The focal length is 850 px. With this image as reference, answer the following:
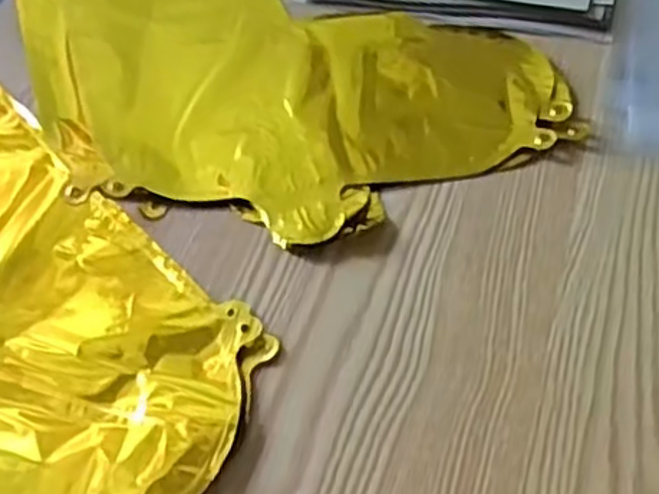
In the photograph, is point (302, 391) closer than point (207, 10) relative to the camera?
Yes

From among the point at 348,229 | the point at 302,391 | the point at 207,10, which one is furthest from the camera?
the point at 207,10

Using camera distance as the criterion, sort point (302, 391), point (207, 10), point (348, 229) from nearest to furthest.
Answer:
1. point (302, 391)
2. point (348, 229)
3. point (207, 10)

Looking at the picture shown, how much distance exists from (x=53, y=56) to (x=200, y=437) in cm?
29.8

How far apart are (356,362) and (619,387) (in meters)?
0.12

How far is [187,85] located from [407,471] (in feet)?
0.94

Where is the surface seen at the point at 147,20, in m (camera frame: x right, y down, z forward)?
(-0.123, -0.151, 0.576)

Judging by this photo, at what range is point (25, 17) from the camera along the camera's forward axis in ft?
1.92

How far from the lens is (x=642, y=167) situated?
0.46 metres

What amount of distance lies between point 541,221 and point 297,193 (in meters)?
0.13

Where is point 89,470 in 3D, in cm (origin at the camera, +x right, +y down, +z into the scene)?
(-10.4, 9.7, 36.6)

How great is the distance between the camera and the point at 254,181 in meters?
0.47

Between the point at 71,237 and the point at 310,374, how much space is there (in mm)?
155

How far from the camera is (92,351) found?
408 millimetres

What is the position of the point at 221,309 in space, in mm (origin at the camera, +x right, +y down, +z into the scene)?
(-53, 31, 415)

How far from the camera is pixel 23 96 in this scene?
53.7 centimetres

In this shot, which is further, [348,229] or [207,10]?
[207,10]

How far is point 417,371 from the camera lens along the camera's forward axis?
393 millimetres

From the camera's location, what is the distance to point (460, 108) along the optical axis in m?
0.49

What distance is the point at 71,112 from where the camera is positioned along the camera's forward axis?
0.51 m

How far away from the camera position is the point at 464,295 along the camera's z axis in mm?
417

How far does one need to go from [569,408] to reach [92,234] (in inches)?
10.12
